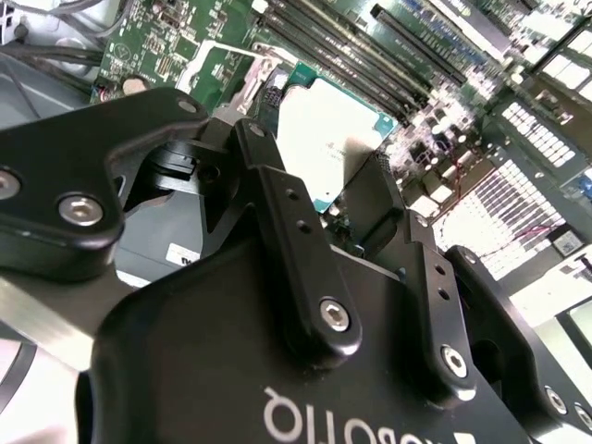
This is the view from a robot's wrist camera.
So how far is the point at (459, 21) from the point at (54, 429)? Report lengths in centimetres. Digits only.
46.2
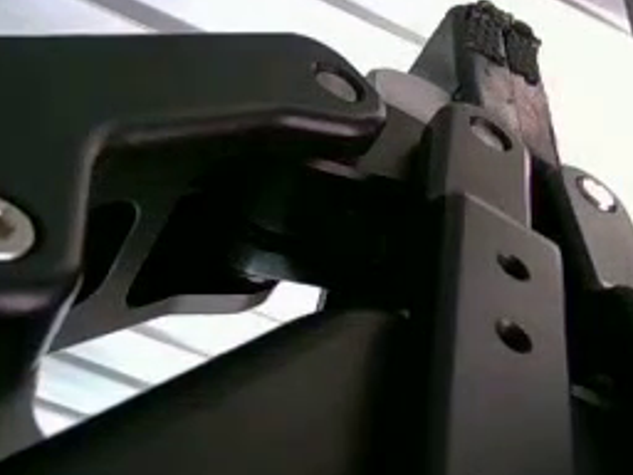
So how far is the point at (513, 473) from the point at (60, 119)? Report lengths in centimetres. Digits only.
5.1
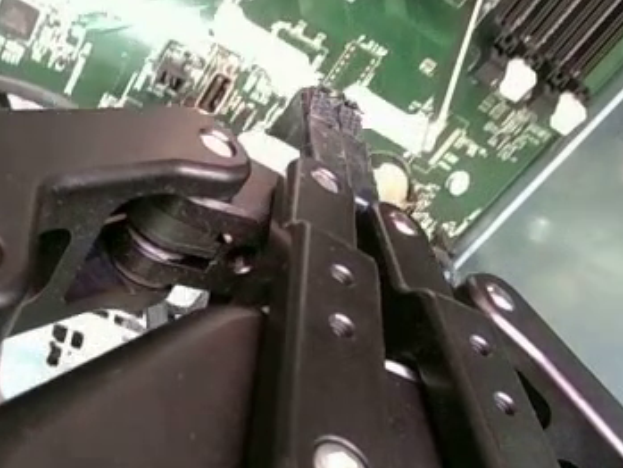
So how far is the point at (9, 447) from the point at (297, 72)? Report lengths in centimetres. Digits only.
17.6
